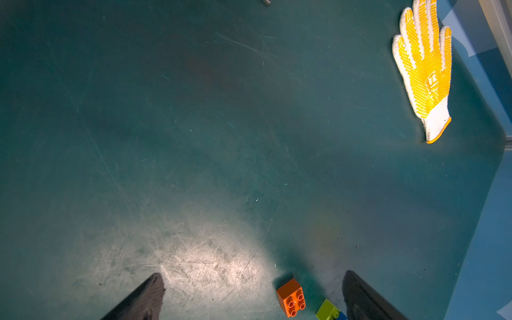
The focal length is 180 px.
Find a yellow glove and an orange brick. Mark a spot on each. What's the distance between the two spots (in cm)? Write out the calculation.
Yellow glove: at (422, 54), depth ≈ 28.5 cm
Orange brick: at (290, 295), depth ≈ 24.2 cm
Gap across the image ≈ 39.7 cm
Depth gap = 28.5 − 24.2 = 4.3 cm
Total distance = √(gap across the image² + depth gap²) = √(39.7² + 4.3²) = 39.9 cm
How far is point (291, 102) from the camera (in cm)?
22.1
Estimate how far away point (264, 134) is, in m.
0.21
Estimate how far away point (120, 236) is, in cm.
16.9
